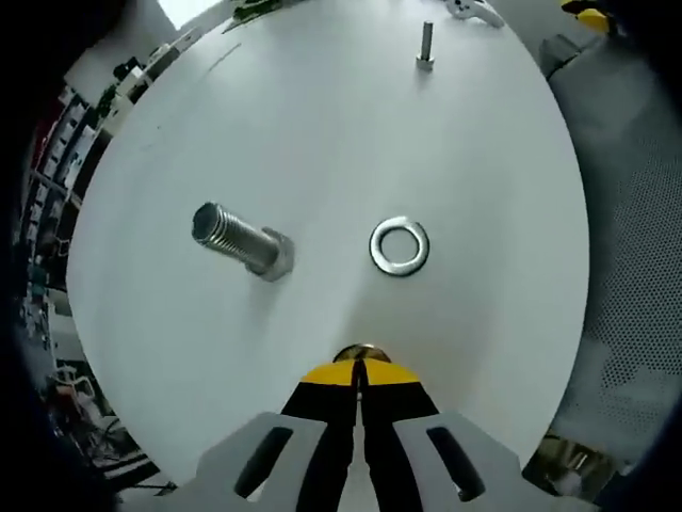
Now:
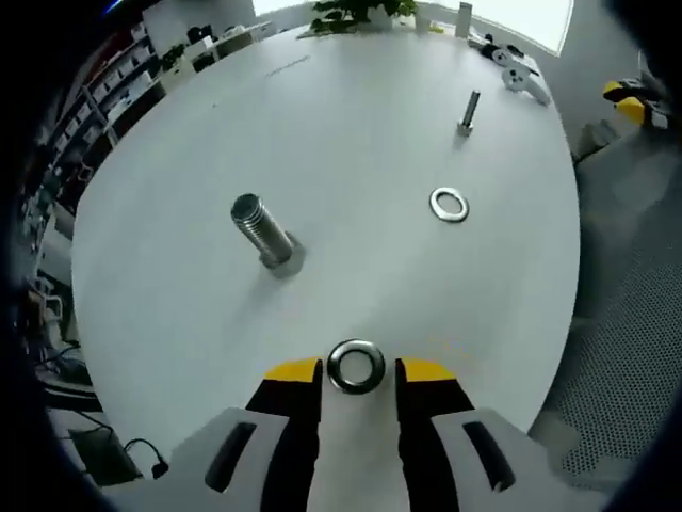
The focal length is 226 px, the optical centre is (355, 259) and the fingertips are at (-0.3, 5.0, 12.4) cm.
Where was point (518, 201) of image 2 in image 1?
[500, 126]
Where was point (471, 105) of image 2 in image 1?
[426, 37]
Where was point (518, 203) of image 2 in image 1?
[501, 128]
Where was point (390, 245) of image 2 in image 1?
[379, 210]
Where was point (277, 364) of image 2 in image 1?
[312, 367]
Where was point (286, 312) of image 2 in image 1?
[288, 317]
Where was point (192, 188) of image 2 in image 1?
[160, 217]
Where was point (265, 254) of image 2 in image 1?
[249, 262]
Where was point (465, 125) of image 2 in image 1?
[424, 59]
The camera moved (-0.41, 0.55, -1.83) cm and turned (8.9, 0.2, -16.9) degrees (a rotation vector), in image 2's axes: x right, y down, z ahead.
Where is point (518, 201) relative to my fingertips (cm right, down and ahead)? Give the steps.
Same point in image 1: (500, 126)
Lens distortion: too large to triangulate
Depth ~ 17.7 cm
Right of the camera ~ 16.2 cm
Down from the camera ~ -5.9 cm
Offset = (right, down, depth) - fingertips = (16.2, -5.9, 17.7) - (-0.3, 5.0, 12.4) = (16.5, -10.9, 5.3) cm
Between the fingers? no
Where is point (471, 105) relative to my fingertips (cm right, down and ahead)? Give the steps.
Same point in image 1: (426, 37)
Lens distortion: too large to triangulate
Depth ~ 17.7 cm
Right of the camera ~ 12.5 cm
Down from the camera ~ -16.7 cm
Offset = (right, down, depth) - fingertips = (12.5, -16.7, 17.7) - (-0.3, 5.0, 12.4) = (12.8, -21.7, 5.3) cm
Between the fingers? no
